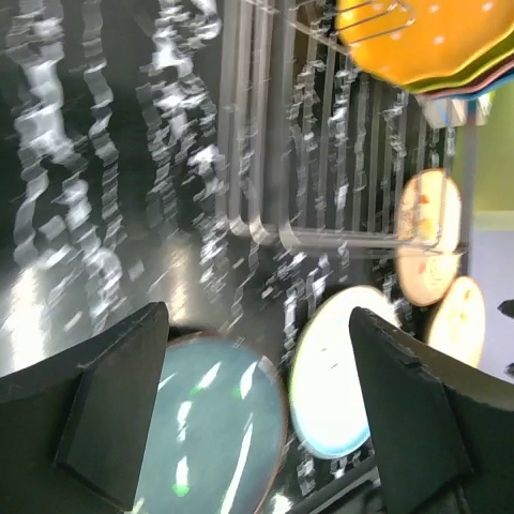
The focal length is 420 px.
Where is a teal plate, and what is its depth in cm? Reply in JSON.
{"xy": [210, 428], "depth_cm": 38.7}
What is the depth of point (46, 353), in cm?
28.8
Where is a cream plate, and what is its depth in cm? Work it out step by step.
Position in the image: (333, 375)
Edges: (315, 457), (362, 285)
Size in the image = sqrt((362 - 315)**2 + (457 - 285)**2) = 178 px
True size ~ 20.7 cm
Depth = focal length * true size / size in the image = 420 * 20.7 / 178 = 48.8 cm
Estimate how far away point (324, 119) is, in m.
0.462
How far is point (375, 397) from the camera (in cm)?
11.8
